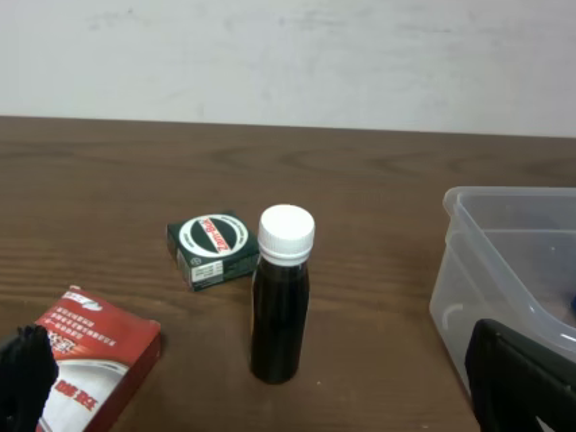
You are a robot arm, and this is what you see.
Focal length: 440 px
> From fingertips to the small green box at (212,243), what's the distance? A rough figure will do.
26 centimeters
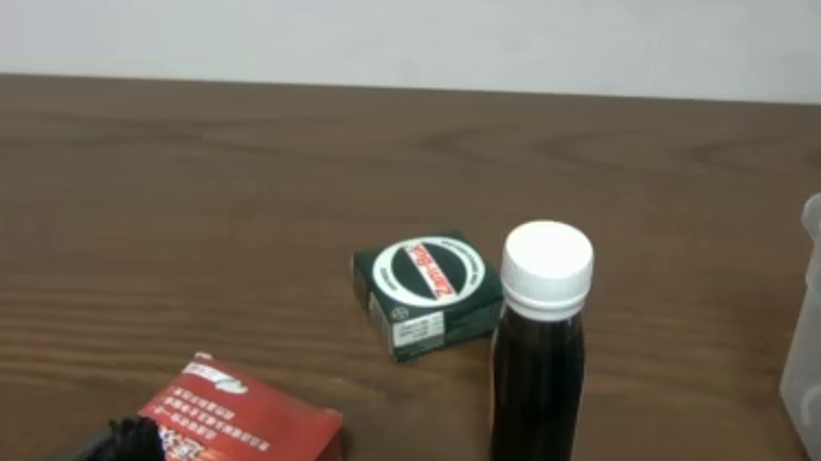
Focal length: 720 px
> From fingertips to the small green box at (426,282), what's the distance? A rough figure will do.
26 centimeters
